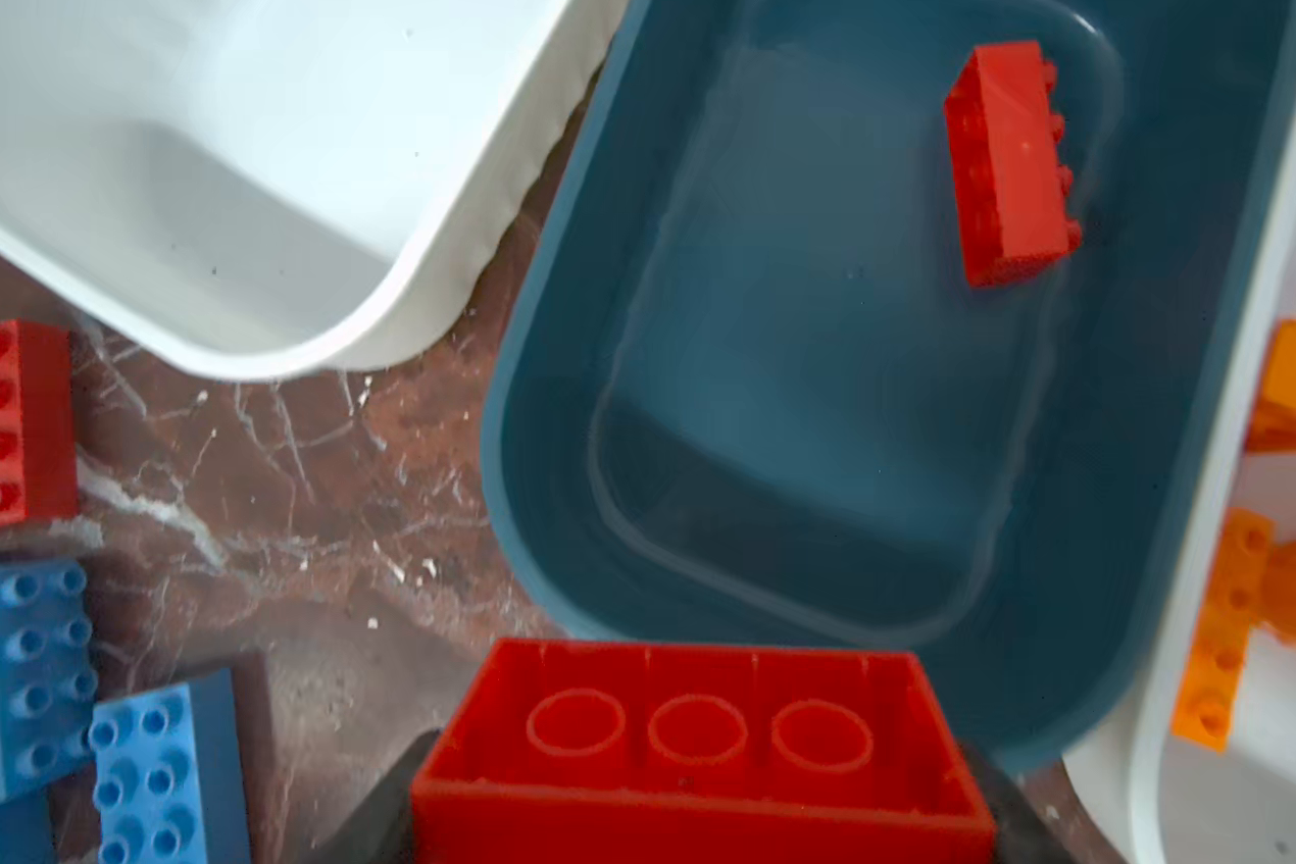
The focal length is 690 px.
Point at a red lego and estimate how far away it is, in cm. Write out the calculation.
Pixel: (734, 863)
Edge pixels: (411, 799), (992, 820)
Apparent size = √((992 − 411)² + (820 − 799)²) = 581 px
Real size ≈ 6.0 cm
Distance = focal length × real size ÷ apparent size = 690 × 6.0 ÷ 581 = 7.1 cm
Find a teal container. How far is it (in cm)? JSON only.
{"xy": [808, 447], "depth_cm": 22.7}
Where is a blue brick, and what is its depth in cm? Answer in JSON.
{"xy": [169, 799], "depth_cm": 20.9}
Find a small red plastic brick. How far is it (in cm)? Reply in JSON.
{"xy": [1006, 132], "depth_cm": 20.6}
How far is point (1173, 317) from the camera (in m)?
0.18
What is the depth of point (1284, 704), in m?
0.21
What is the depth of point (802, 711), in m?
0.09
